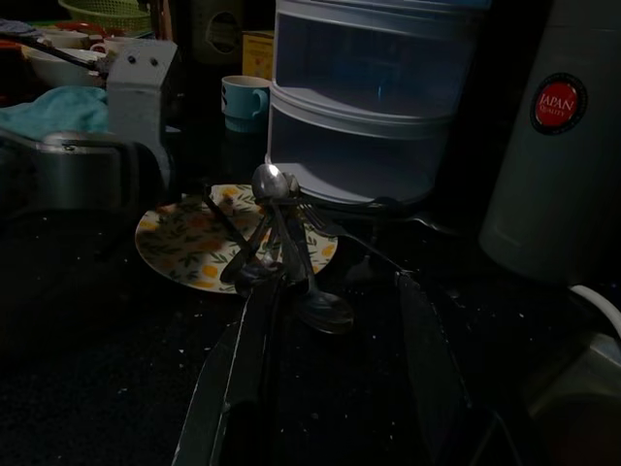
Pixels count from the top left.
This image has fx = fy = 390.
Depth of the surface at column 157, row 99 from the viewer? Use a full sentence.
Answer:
The surface at column 157, row 99 appears at a camera distance of 27.3 cm.
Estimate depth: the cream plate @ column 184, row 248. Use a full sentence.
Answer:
The cream plate @ column 184, row 248 appears at a camera distance of 35.1 cm.
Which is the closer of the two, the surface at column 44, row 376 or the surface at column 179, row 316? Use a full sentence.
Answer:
In the depth comparison of the surface at column 44, row 376 and the surface at column 179, row 316, the closer one is the surface at column 44, row 376.
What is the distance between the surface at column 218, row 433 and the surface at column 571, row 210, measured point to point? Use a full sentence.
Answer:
The surface at column 218, row 433 and the surface at column 571, row 210 are 36.5 cm apart.
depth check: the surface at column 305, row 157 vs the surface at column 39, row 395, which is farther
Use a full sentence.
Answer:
Given the surface at column 305, row 157 and the surface at column 39, row 395, the farther one from the lens is the surface at column 305, row 157.
